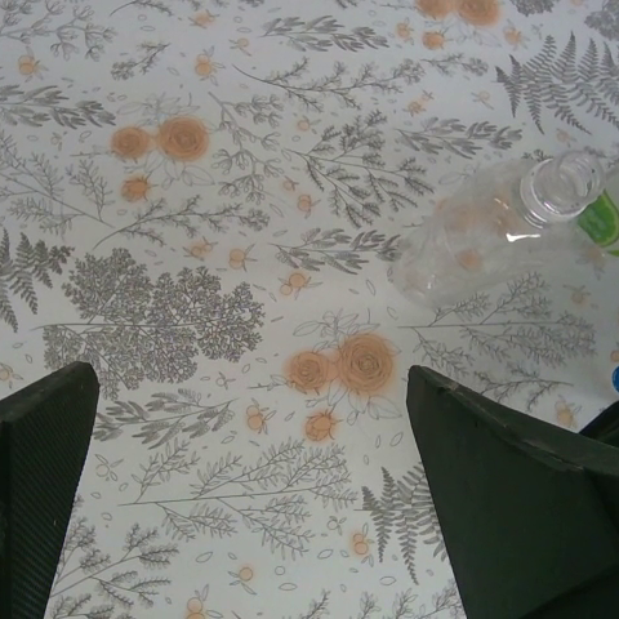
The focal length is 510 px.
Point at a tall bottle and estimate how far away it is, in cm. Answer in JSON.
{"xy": [506, 225], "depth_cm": 26.0}
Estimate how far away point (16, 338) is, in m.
0.352
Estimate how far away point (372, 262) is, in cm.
38.4
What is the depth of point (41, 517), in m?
0.110
